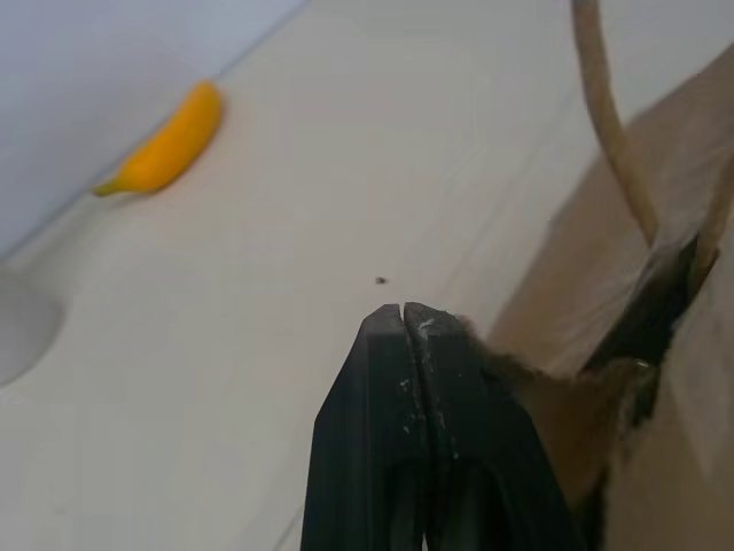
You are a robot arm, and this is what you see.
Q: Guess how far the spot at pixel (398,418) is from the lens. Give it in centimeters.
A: Roughly 6.1 centimeters.
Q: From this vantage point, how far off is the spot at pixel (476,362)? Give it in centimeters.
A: 6.9 centimeters or so.
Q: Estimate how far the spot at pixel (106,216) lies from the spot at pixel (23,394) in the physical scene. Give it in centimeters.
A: I get 18.2 centimeters.
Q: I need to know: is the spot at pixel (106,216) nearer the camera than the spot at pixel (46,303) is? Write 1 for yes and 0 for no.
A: 0
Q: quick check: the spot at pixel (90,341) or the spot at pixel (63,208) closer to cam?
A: I'd say the spot at pixel (90,341).
